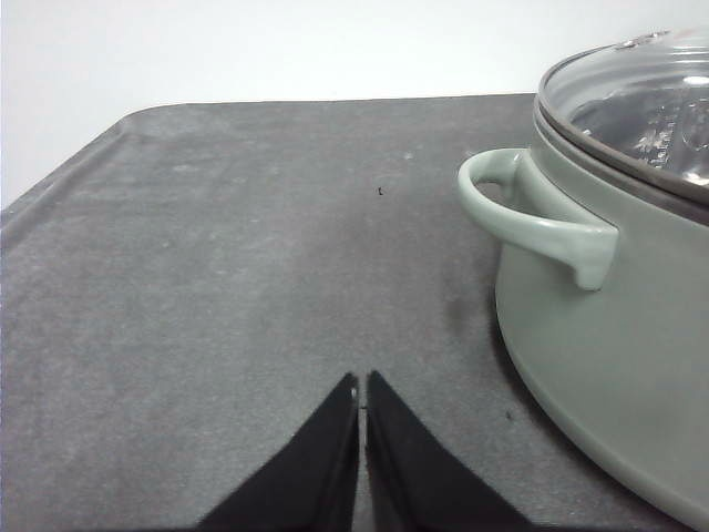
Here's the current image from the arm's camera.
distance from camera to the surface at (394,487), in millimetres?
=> About 78 millimetres from the camera.
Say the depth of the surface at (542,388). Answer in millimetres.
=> 225 millimetres from the camera.
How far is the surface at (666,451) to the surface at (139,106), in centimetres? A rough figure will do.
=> It comes to 75 centimetres.
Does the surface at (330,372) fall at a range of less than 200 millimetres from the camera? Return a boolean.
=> false
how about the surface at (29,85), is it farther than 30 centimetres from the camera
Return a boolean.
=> true
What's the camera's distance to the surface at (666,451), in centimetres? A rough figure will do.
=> I'd estimate 18 centimetres.
